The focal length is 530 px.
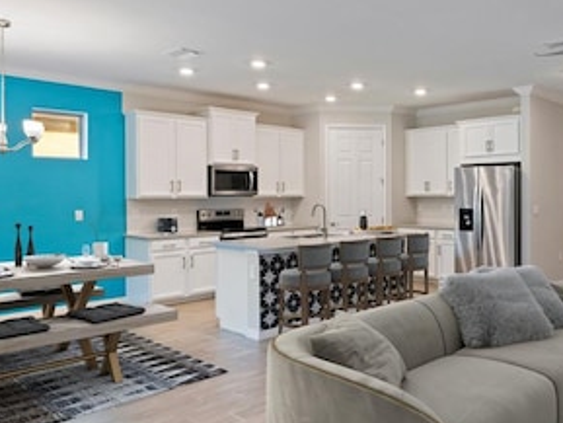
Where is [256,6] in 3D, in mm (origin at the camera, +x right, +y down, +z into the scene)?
(-160, -1570, 4113)

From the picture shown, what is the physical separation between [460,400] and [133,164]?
5.85 metres

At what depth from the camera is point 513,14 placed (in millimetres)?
3978

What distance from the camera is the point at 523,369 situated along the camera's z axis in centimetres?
267

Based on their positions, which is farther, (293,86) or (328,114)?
(328,114)

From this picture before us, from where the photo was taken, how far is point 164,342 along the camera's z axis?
17.4 feet

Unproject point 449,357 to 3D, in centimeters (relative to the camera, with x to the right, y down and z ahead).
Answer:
(99, 86, 297)

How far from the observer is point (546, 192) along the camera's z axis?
7118 millimetres

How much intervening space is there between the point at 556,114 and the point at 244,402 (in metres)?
6.25

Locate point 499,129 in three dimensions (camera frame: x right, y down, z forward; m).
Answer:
(3.20, -1.19, 7.23)

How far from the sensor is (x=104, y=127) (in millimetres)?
7264

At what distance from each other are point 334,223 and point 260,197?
1253 millimetres

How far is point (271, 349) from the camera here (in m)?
2.42

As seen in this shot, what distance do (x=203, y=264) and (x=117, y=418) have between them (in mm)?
3859

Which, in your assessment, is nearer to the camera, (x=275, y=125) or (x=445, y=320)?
(x=445, y=320)

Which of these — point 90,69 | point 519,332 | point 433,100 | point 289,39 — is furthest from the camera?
point 433,100

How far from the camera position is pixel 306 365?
219cm

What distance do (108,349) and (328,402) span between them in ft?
8.87

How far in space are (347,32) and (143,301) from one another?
417 cm

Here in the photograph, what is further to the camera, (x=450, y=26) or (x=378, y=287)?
(x=378, y=287)

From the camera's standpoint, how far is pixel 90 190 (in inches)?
280

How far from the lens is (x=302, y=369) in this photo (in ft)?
7.23

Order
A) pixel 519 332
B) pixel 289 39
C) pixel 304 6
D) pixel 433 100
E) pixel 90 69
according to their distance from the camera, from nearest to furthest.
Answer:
1. pixel 519 332
2. pixel 304 6
3. pixel 289 39
4. pixel 90 69
5. pixel 433 100
